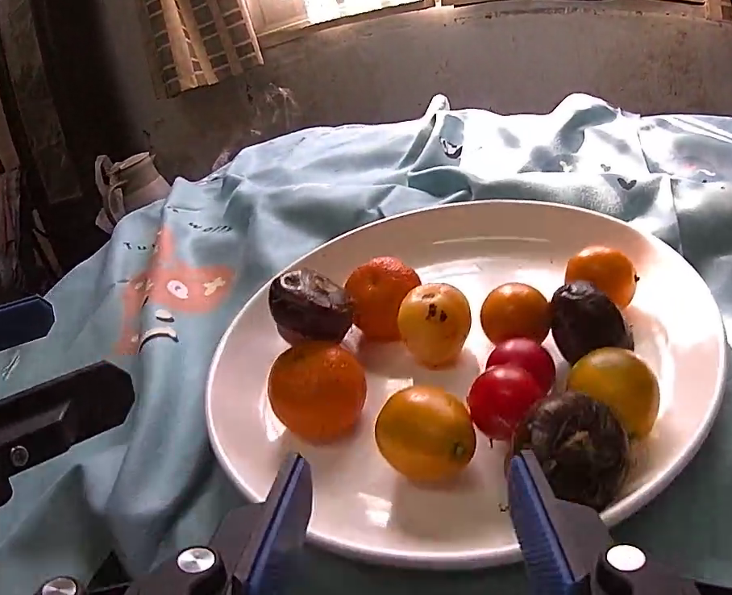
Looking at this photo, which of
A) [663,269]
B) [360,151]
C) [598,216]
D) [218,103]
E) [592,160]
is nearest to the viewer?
[663,269]

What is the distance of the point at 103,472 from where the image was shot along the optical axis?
0.734 ft

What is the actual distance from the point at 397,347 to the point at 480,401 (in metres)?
0.093

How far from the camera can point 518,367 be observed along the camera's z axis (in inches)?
7.23

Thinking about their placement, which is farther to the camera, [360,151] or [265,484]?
[360,151]

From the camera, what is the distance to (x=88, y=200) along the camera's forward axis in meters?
1.455

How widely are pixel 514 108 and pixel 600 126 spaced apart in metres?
0.557

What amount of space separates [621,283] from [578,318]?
0.053 m

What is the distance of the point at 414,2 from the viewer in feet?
2.931

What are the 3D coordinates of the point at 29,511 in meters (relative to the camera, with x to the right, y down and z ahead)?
(-0.201, 0.117, 0.220)

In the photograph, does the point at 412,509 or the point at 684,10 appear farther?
the point at 684,10

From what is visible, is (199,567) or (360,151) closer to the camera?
(199,567)

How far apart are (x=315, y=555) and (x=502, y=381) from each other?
0.323 feet

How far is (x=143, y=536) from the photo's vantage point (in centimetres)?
18.9

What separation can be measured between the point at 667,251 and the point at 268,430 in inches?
8.99

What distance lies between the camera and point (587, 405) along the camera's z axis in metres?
0.147

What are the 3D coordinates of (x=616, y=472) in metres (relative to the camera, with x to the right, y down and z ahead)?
(0.080, 0.055, 0.137)

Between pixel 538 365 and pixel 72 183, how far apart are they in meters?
1.720

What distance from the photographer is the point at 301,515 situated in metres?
0.101

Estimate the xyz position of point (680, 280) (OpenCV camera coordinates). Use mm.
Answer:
(158, -12, 214)

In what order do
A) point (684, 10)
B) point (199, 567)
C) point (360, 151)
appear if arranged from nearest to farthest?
point (199, 567), point (360, 151), point (684, 10)

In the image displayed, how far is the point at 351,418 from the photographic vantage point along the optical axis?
217 millimetres

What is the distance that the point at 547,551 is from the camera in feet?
0.258
